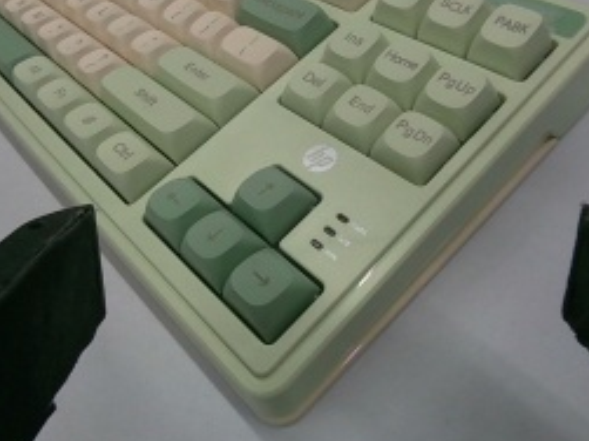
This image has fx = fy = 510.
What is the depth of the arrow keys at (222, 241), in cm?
12.8
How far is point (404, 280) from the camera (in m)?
0.13
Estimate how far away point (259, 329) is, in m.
0.12
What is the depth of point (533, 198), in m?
0.15
